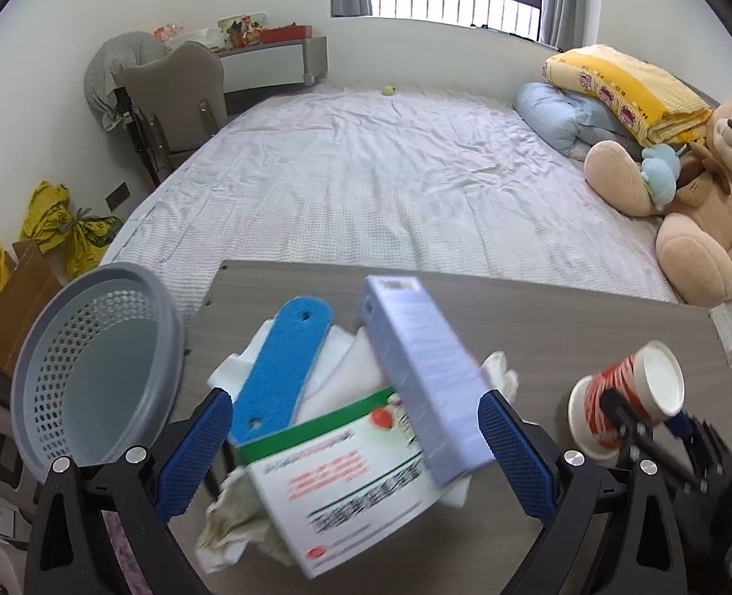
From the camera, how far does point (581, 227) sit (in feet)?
1.824

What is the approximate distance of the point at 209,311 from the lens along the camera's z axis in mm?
273

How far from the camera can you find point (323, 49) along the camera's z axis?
1162 mm

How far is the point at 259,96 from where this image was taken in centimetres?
116.0

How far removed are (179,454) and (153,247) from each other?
0.552 meters

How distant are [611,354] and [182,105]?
1.408 meters

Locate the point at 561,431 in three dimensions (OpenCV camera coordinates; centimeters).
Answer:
(16.4, 10.9, 20.1)

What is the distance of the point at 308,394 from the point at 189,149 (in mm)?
1312

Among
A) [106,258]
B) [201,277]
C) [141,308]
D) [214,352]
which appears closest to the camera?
[214,352]

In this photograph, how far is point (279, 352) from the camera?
23.5cm

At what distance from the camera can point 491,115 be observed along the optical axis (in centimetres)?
104.0

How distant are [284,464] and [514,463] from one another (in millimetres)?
111

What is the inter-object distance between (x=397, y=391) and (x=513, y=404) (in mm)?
108

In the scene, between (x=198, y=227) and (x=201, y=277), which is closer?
(x=201, y=277)

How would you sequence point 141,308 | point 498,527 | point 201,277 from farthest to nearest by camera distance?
point 201,277 > point 141,308 > point 498,527

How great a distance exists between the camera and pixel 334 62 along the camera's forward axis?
4.169 feet

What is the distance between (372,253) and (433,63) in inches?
56.30

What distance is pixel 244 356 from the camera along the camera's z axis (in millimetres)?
237

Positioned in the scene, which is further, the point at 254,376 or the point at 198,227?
the point at 198,227

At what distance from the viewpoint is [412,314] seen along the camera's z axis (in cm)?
20.5

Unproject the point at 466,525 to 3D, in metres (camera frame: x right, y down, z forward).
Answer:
(0.071, 0.157, 0.161)

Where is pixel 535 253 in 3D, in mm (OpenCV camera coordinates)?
(301, -79, 483)
